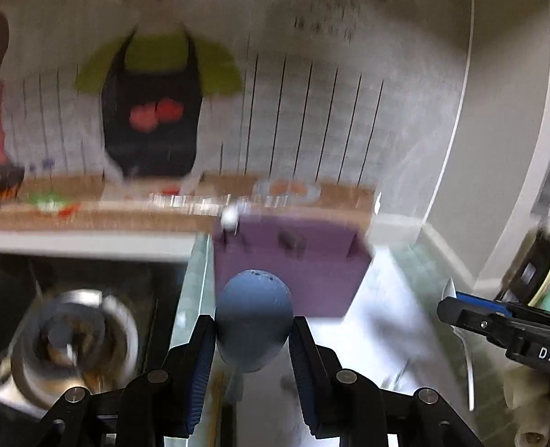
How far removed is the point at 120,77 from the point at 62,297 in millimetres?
330

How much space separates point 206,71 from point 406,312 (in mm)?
475

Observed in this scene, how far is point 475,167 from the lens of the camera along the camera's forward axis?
403 millimetres

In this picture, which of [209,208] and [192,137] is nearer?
[192,137]

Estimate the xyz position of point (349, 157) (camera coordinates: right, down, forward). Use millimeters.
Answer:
(128, -115, 463)

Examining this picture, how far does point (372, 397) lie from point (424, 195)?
548mm

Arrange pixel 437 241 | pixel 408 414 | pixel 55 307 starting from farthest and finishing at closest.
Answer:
pixel 437 241 > pixel 55 307 > pixel 408 414

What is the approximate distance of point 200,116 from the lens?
1.296 feet

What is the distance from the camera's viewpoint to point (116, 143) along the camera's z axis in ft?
1.28

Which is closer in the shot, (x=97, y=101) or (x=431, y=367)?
(x=431, y=367)

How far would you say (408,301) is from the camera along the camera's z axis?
0.41 metres

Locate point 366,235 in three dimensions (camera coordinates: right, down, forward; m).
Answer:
(0.181, 0.022, 0.533)

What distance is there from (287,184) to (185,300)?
0.835 feet

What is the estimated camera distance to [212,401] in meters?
0.24

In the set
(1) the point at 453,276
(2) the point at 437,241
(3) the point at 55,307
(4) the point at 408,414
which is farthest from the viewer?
(2) the point at 437,241

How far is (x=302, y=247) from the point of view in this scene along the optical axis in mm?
380

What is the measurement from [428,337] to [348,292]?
165 millimetres

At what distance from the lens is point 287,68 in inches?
14.69

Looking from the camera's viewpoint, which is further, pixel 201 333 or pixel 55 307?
pixel 55 307

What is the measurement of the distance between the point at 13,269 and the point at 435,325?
72.4cm

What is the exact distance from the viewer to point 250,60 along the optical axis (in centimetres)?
36.0

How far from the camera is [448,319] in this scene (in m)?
0.16

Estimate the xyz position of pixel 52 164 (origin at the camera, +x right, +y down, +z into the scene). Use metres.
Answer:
(-0.398, -0.120, 0.382)
